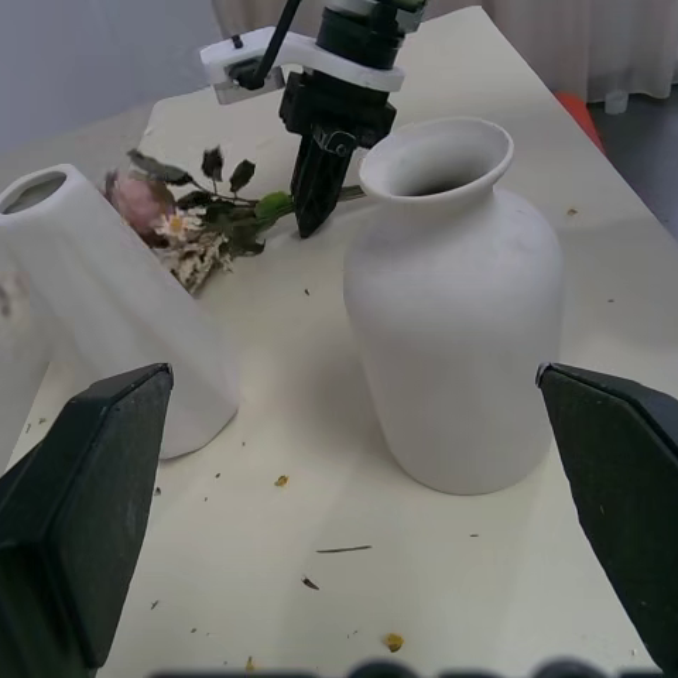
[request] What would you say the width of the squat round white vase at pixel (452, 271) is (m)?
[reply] 0.072
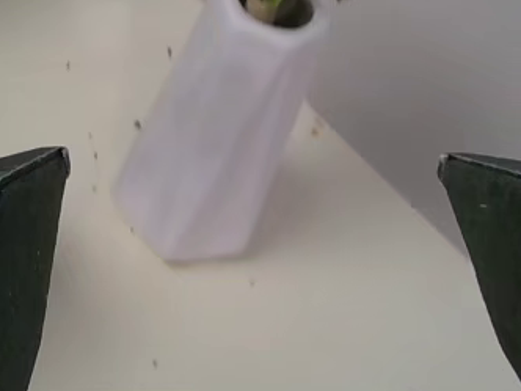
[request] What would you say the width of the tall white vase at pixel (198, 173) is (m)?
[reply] 0.058
